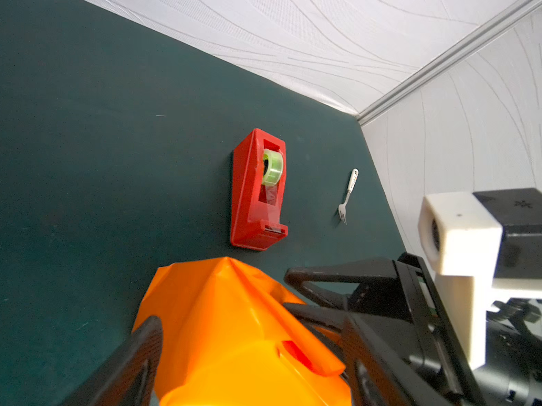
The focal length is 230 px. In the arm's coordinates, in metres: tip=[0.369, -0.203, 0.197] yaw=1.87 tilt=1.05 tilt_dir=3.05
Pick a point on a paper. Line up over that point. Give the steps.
Paper: at (228, 350)
Going straight down, the gripper lands at: (144, 329)
Error right in the picture ≈ 0.016 m
Error up in the picture ≈ -0.009 m
Picture right, in the arm's axes = (cos(yaw), sin(yaw)) = (cos(1.87), sin(1.87)) = (-0.295, 0.956)
Picture up, in the arm's axes = (-sin(yaw), cos(yaw)) = (-0.956, -0.295)
Move = error right × picture right + error up × picture up = 0.016 × (-0.295, 0.956) + (-0.009) × (-0.956, -0.295) = (0.004, 0.018) m
New position = tip + move = (0.369, -0.203) + (0.004, 0.018) = (0.373, -0.185) m
Distance to move = √(0.004² + 0.018²) = 0.018 m
Lined up before moving (within 0.02 m)? 0.018 < 0.02, so yes
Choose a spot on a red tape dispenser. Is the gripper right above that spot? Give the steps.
Red tape dispenser: at (250, 200)
Going straight down, the gripper lands at: (144, 329)
Error right in the picture ≈ 0.094 m
Error up in the picture ≈ 0.141 m
Picture right, in the arm's axes = (cos(yaw), sin(yaw)) = (cos(1.87), sin(1.87)) = (-0.295, 0.956)
Picture up, in the arm's axes = (-sin(yaw), cos(yaw)) = (-0.956, -0.295)
Move = error right × picture right + error up × picture up = 0.094 × (-0.295, 0.956) + 0.141 × (-0.956, -0.295) = (-0.163, 0.048) m
New position = tip + move = (0.369, -0.203) + (-0.163, 0.048) = (0.206, -0.155) m
Distance to move = √((-0.163)² + 0.048²) = 0.170 m
Lined up (within 0.02 m)? 0.170 ≥ 0.02, so no
